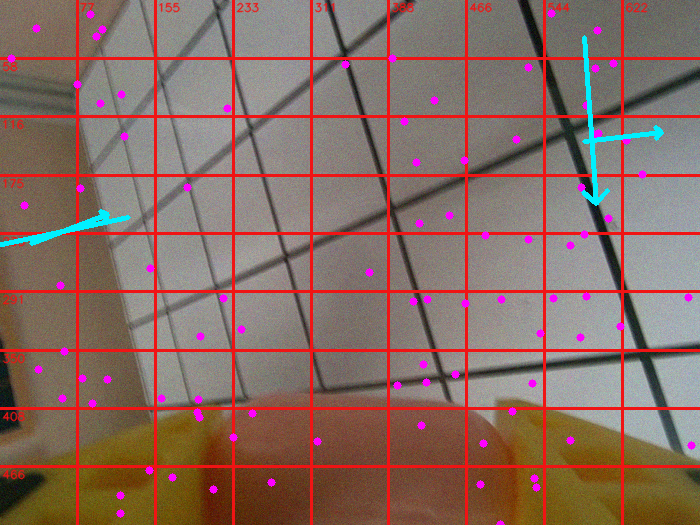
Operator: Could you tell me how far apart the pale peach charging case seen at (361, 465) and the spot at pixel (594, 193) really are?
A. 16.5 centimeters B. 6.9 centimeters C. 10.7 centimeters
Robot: A
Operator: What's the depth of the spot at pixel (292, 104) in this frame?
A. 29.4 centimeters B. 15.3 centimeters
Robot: A
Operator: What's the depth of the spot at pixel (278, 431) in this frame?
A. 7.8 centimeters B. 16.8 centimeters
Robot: A
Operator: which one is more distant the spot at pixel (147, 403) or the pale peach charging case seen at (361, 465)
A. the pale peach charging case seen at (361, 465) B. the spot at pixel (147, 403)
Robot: B
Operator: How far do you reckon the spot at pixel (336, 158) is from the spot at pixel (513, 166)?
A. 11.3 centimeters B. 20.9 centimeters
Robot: A
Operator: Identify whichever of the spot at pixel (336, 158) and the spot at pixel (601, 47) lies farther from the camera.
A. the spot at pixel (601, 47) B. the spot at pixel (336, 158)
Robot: B
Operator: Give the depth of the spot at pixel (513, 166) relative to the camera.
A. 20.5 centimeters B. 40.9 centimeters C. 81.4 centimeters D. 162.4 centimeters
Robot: A
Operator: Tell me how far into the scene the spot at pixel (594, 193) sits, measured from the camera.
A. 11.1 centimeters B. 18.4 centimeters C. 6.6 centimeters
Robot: B
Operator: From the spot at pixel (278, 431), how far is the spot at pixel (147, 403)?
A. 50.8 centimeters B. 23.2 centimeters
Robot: A
